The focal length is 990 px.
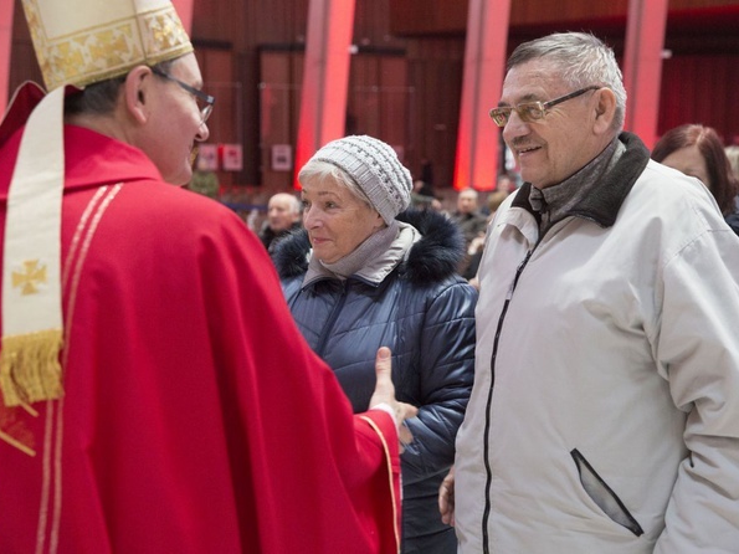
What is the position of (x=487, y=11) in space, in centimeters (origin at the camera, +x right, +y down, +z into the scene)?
(193, -435, 1616)

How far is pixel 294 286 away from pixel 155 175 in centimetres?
134

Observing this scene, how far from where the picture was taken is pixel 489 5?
53.0ft

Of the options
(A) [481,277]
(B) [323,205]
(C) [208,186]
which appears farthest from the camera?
(C) [208,186]

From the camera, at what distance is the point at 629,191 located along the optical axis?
6.95 feet

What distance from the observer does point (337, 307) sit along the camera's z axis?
2875mm

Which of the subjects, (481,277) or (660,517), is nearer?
(660,517)

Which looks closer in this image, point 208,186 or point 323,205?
point 323,205

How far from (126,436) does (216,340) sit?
22cm

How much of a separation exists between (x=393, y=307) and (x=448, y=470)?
0.53 m

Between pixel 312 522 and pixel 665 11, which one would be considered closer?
pixel 312 522

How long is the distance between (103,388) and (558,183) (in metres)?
1.15

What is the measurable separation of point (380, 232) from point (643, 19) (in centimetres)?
1475

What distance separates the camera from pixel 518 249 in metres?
2.34

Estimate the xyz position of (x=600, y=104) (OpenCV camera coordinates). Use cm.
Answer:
(52, -39, 223)

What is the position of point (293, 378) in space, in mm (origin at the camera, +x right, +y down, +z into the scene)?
(-133, 178, 1739)

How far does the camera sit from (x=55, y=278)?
1.60 m

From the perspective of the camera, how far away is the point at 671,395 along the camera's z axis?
6.70ft

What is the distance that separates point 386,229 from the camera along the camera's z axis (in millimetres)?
2957

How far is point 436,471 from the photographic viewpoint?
277 cm

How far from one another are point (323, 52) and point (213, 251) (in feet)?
46.0

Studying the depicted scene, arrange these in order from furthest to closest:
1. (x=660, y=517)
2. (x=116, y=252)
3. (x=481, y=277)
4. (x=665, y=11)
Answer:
(x=665, y=11), (x=481, y=277), (x=660, y=517), (x=116, y=252)

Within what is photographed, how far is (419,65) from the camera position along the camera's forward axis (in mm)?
20113
